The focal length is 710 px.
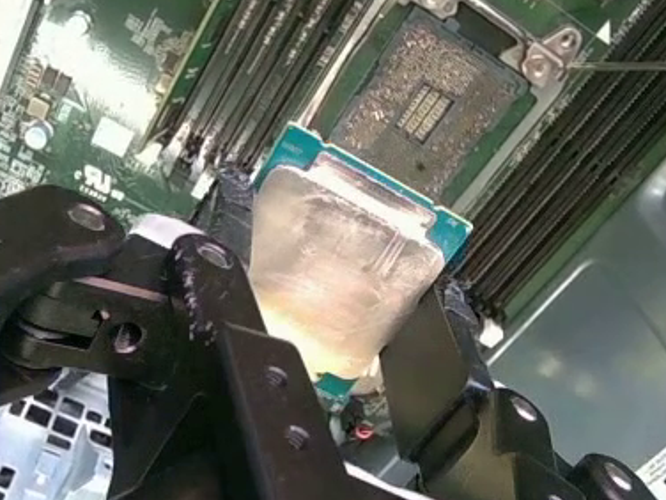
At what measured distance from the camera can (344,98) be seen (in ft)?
0.854

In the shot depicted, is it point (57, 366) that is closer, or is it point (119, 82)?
point (57, 366)

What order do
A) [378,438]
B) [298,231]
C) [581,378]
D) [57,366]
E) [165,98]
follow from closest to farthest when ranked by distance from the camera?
[57,366], [298,231], [165,98], [581,378], [378,438]

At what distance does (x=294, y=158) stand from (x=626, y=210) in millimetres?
194

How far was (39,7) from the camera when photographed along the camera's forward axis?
0.241 meters

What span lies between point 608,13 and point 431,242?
0.151 m

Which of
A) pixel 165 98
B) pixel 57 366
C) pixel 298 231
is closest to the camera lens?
pixel 57 366

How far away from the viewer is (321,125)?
265 millimetres

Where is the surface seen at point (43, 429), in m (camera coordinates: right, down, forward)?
(-0.133, 0.083, 0.310)

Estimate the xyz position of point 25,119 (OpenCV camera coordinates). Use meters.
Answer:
(-0.115, -0.049, 0.260)

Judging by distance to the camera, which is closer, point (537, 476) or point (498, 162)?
point (537, 476)

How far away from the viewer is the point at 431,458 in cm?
12.4

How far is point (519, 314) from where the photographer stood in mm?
311

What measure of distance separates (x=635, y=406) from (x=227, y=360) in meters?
0.194

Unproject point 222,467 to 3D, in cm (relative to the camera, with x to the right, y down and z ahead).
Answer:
(-1.2, 2.4, 7.5)

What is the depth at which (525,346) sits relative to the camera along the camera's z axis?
0.303 meters

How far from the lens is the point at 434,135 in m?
0.268

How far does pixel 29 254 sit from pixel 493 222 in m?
0.226

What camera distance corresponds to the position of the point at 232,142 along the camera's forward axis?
266 mm

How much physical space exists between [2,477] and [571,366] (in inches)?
9.25

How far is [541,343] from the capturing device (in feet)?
0.969

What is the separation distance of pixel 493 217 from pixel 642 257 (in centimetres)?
5.6
